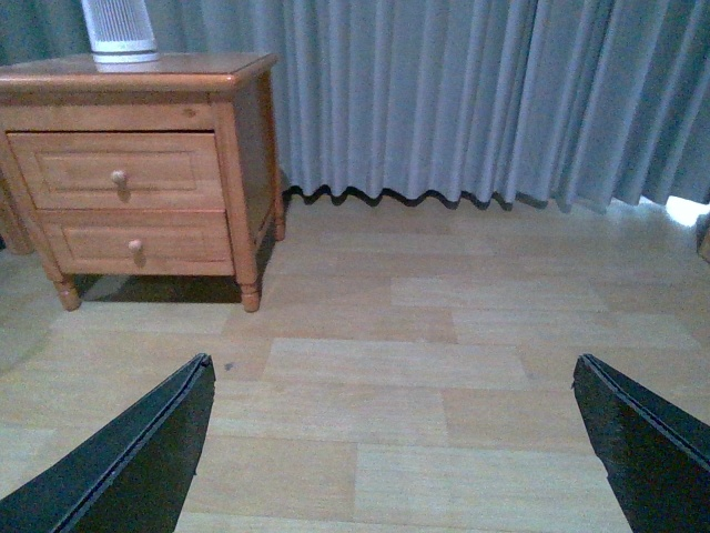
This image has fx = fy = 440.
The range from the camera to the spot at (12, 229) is 126.2 centimetres.
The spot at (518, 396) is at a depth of 79.4 centimetres.
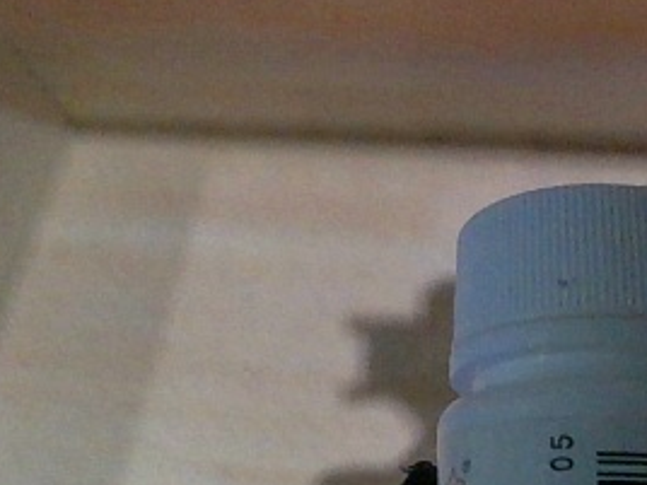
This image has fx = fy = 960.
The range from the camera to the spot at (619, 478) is 7.3 centimetres.
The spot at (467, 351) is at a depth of 8.7 centimetres.
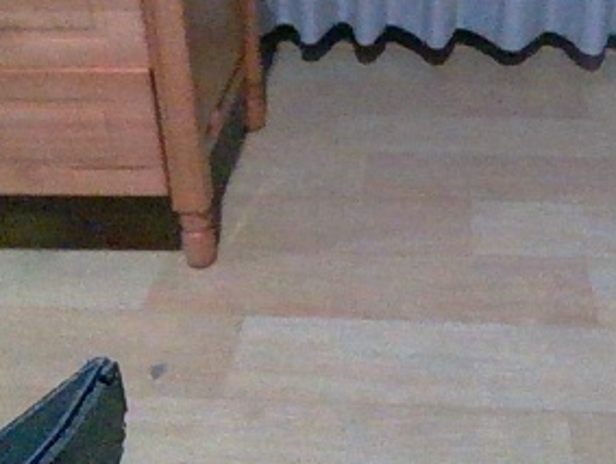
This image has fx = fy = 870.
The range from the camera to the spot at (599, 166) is 118.0 centimetres.
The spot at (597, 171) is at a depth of 117.0 centimetres.
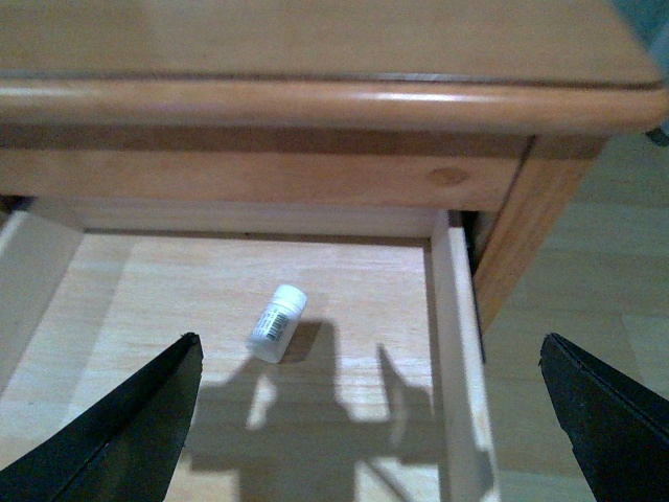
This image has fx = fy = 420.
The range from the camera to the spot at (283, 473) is 28.3 centimetres.
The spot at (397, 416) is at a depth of 30.2 centimetres.
